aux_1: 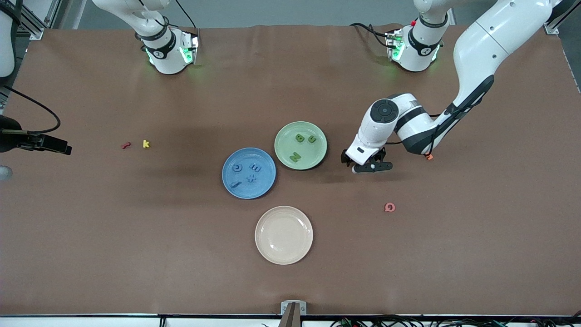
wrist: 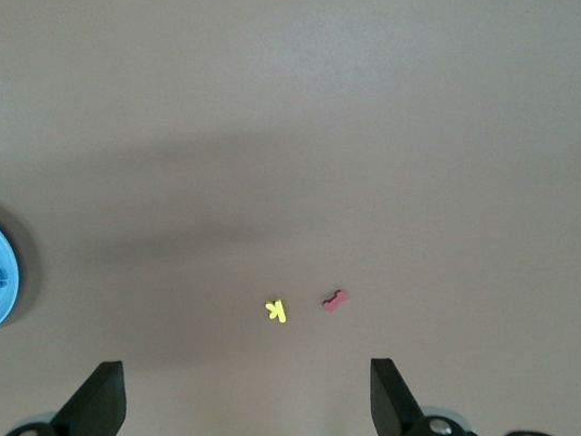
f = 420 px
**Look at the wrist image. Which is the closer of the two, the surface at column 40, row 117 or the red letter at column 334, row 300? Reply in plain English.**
Comparing how far the surface at column 40, row 117 and the red letter at column 334, row 300 are from the camera, the nearer is the surface at column 40, row 117.

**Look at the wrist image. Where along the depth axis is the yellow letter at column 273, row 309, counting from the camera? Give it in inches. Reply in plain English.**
From the lens, the yellow letter at column 273, row 309 is about 22.6 inches away.

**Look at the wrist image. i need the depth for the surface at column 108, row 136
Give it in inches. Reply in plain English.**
Seen from the camera, the surface at column 108, row 136 lies at a depth of 19.8 inches.

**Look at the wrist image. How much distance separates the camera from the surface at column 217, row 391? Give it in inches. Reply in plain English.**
From where the picture was taken, the surface at column 217, row 391 is about 24.2 inches away.

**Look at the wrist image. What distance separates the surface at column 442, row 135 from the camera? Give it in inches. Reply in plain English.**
The surface at column 442, row 135 lies at roughly 20.7 inches from the camera.

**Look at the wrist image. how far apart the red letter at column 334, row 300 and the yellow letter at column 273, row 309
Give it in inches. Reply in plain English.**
Taking depth into account, the red letter at column 334, row 300 and the yellow letter at column 273, row 309 are 3.4 inches apart.

